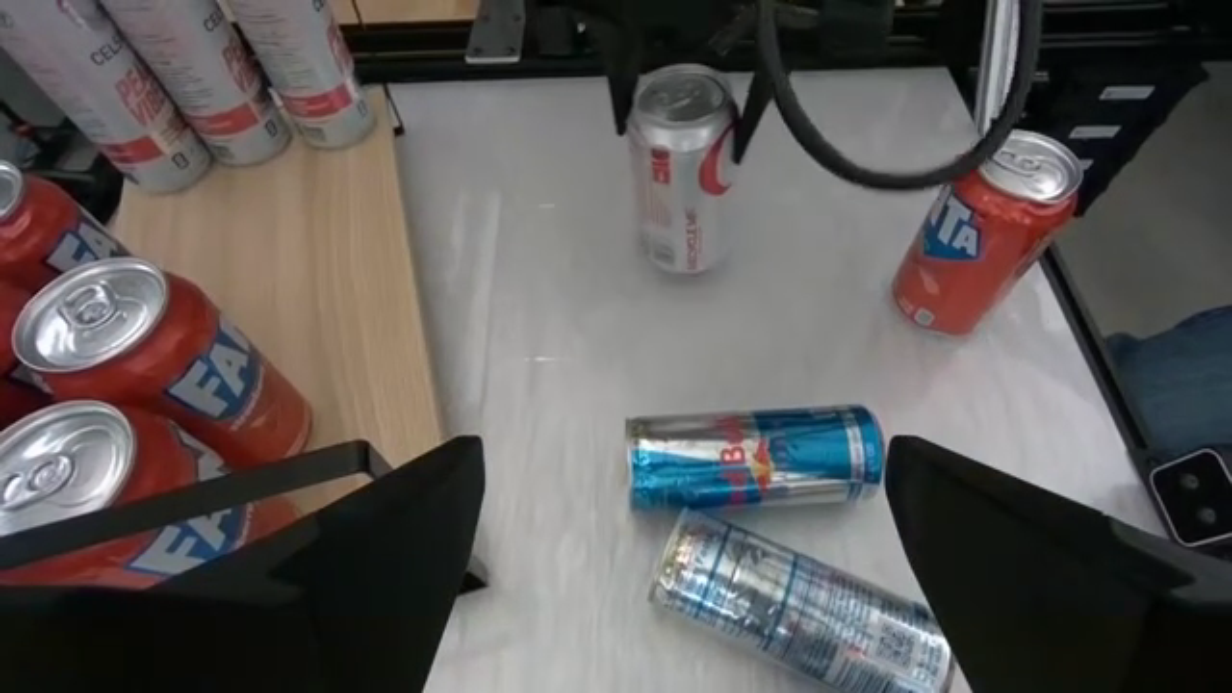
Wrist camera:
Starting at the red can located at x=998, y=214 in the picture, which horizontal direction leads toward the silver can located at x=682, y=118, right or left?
Left

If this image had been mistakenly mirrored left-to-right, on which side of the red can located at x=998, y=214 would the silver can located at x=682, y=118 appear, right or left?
Right

